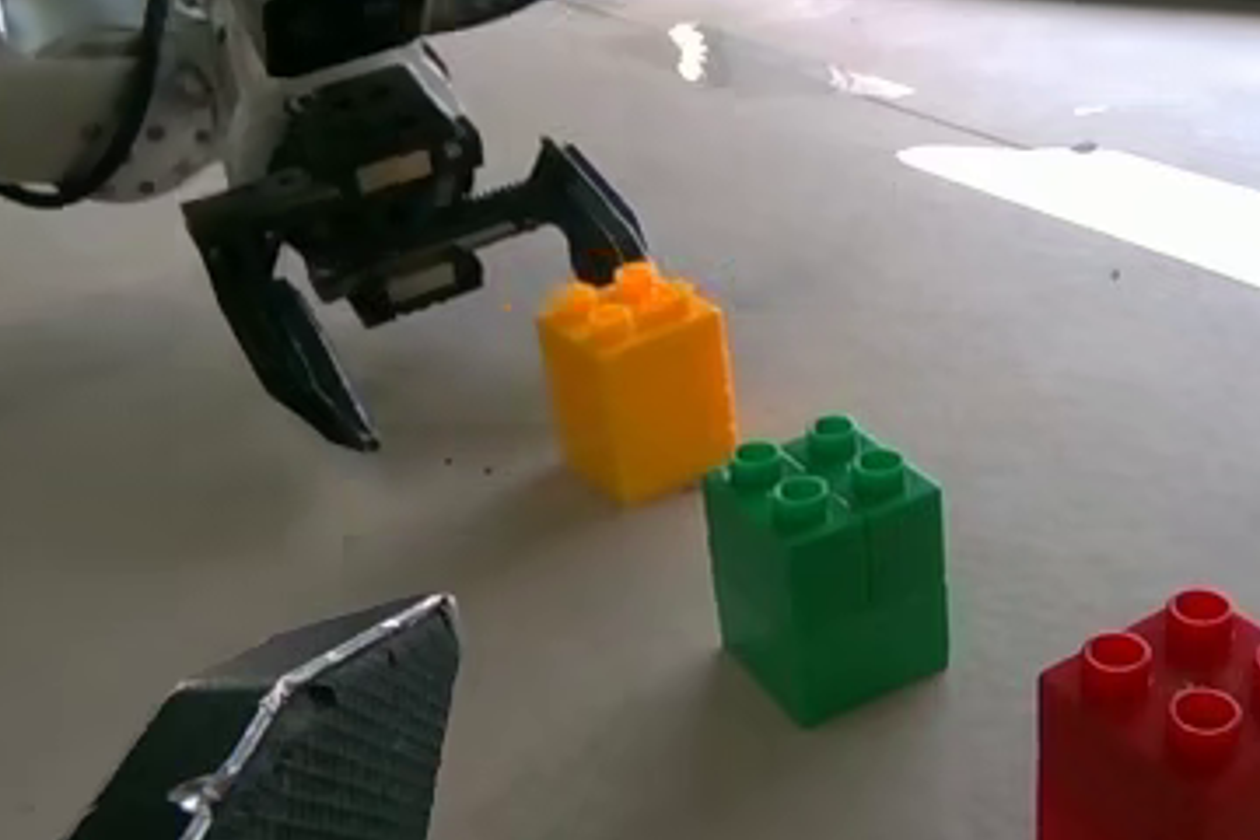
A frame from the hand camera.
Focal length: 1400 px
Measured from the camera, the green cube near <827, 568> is 9 inches away.
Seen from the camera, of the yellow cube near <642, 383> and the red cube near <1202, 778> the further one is the yellow cube.
